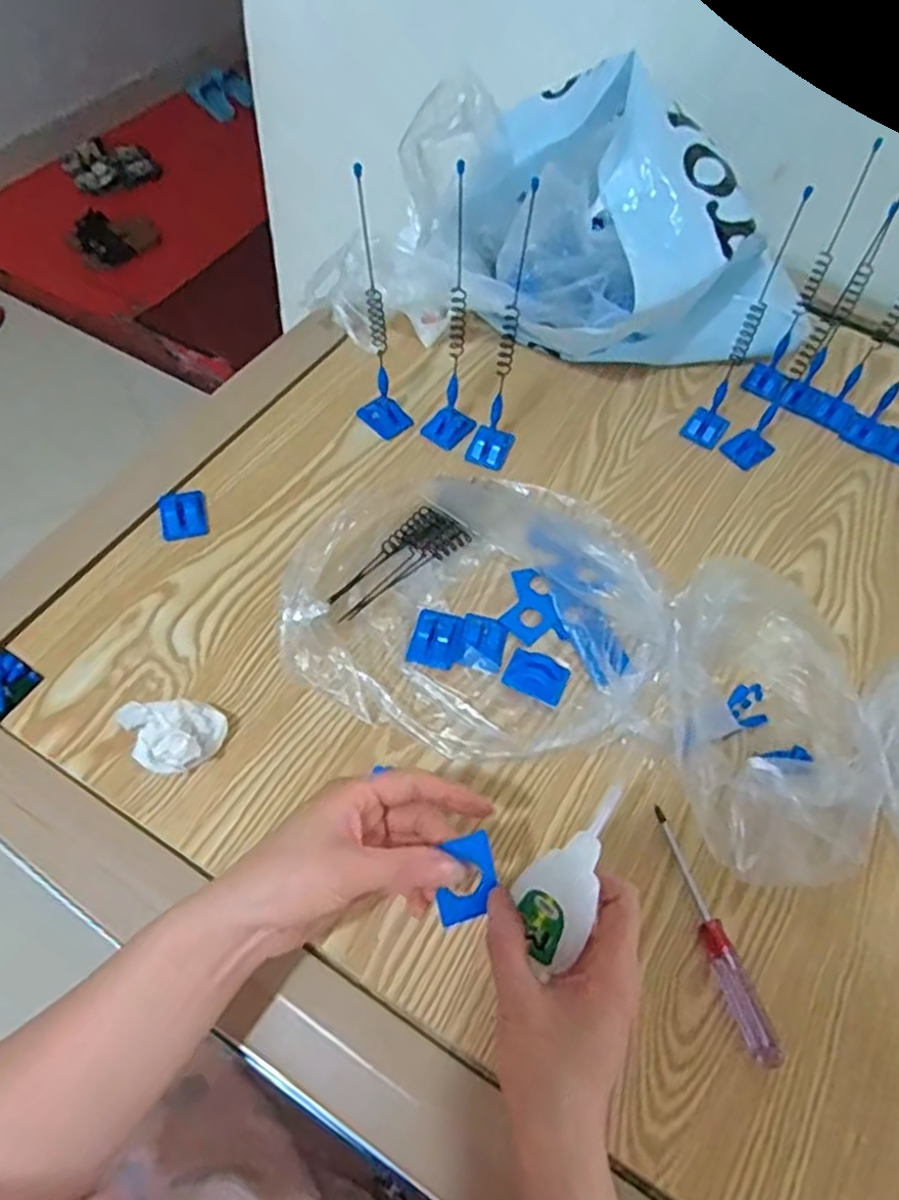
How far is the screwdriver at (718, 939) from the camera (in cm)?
45.5
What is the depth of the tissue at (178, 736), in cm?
47.7
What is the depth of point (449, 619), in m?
0.524
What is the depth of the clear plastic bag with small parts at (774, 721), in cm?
50.5
